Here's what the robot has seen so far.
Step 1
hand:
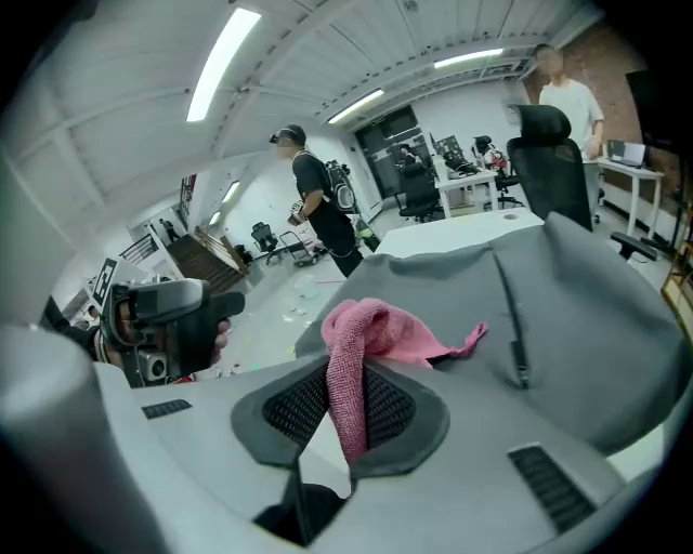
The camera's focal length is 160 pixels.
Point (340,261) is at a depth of 131 centimetres.
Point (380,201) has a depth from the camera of 499 centimetres.
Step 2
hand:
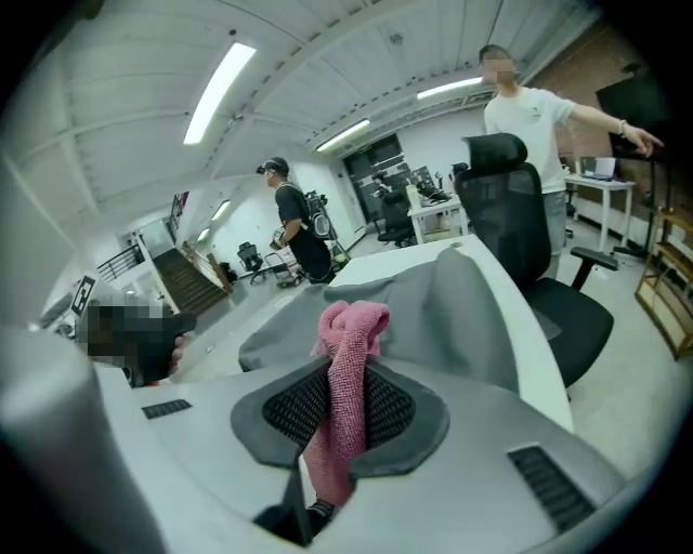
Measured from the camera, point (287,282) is 348 centimetres away.
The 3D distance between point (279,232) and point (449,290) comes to 131 centimetres.
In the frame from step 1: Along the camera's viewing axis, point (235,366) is 157 centimetres out.
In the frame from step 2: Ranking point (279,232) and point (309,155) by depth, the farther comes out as point (309,155).
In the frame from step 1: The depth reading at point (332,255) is 131 centimetres.
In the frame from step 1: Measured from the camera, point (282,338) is 172 centimetres away.
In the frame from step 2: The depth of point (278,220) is 376 centimetres.
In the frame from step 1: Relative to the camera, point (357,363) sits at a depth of 9 centimetres.
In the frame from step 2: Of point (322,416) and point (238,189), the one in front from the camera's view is point (322,416).
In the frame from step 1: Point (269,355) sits 155 centimetres from the camera.
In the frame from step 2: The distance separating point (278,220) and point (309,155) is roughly 179 centimetres.
